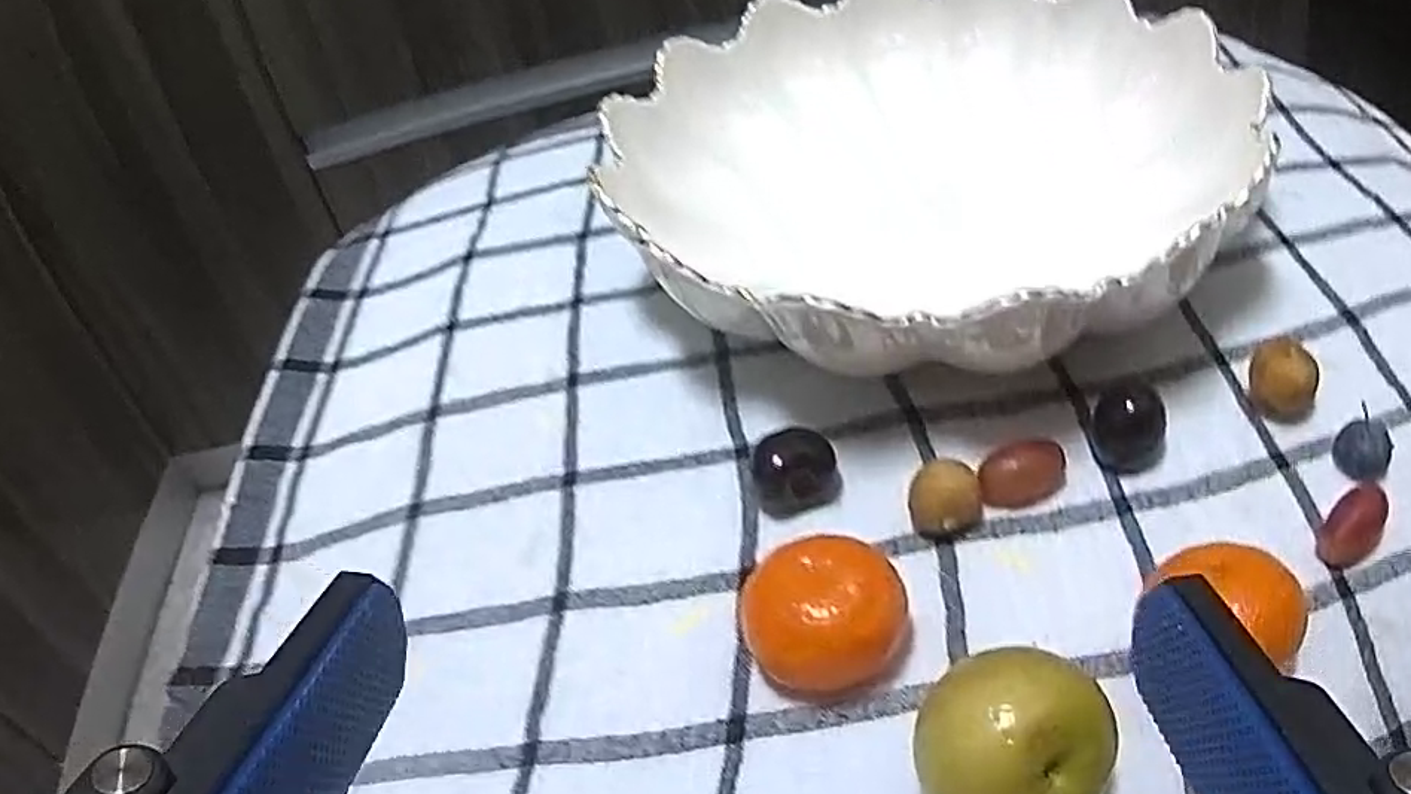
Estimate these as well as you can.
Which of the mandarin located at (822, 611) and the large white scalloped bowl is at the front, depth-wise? The mandarin is nearer.
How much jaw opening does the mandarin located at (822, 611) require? It measures about 1.8 inches.
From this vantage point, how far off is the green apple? I'd say 6.9 inches.
